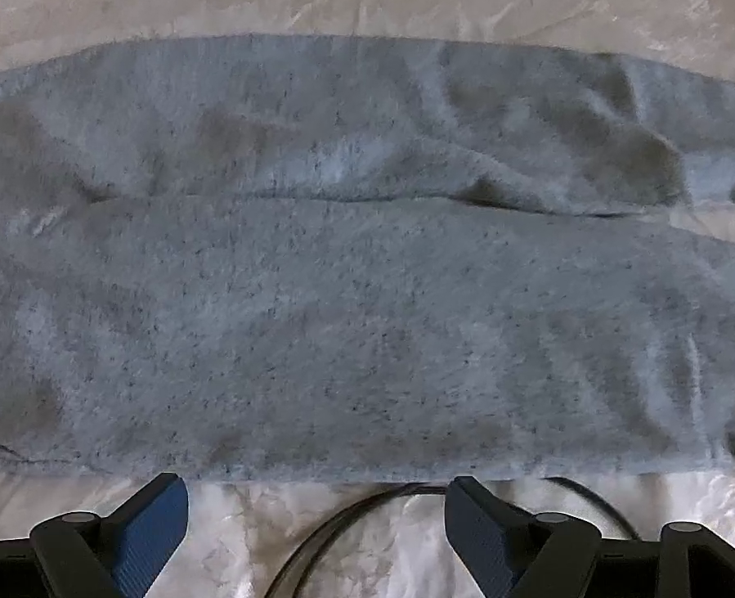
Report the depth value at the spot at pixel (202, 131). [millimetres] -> 415 millimetres
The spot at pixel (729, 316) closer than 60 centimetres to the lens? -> Yes
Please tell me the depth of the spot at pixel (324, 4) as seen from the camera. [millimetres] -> 493 millimetres
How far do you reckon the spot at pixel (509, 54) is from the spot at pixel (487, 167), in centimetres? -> 14.0 centimetres
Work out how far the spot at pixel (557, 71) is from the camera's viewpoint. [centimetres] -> 44.6 centimetres
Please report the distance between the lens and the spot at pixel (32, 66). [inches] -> 18.4 inches
